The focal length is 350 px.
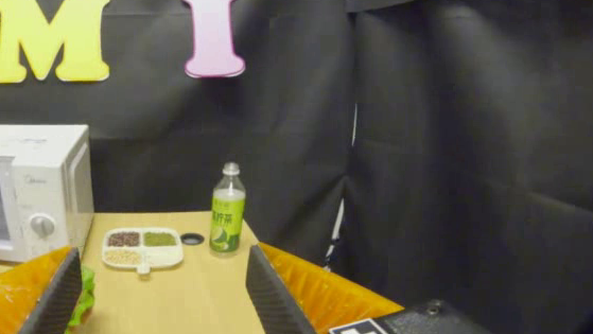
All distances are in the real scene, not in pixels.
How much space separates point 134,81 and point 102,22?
0.670ft

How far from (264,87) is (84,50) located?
509 mm

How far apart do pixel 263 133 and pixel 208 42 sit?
322 mm

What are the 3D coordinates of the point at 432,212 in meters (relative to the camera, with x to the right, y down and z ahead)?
(0.360, 0.137, 0.815)

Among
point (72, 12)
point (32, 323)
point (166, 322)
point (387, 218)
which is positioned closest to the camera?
point (32, 323)

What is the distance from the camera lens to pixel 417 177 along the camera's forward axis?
0.850 meters

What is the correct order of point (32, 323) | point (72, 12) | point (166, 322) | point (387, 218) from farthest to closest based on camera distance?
point (387, 218), point (72, 12), point (166, 322), point (32, 323)

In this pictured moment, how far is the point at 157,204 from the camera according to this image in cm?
90.1

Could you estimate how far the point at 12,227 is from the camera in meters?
0.416

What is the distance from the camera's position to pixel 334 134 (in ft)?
3.387

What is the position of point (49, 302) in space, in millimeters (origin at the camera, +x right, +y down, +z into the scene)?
(-75, 57, 84)

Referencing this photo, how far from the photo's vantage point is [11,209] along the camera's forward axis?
0.405 meters

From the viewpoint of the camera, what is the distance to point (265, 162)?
983mm

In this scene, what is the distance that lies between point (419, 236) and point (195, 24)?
87.1cm

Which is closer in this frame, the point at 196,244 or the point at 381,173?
the point at 196,244

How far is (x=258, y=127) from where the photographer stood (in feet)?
3.102

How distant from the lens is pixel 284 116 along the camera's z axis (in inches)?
37.90

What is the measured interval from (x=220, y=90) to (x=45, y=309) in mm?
853

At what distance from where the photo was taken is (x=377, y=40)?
878 mm

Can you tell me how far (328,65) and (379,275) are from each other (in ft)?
2.327

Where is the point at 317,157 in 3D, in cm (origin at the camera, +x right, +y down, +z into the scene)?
(6.5, -3.0, 103.6)

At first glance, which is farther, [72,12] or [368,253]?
[368,253]

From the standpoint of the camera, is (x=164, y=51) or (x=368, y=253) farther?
(x=368, y=253)
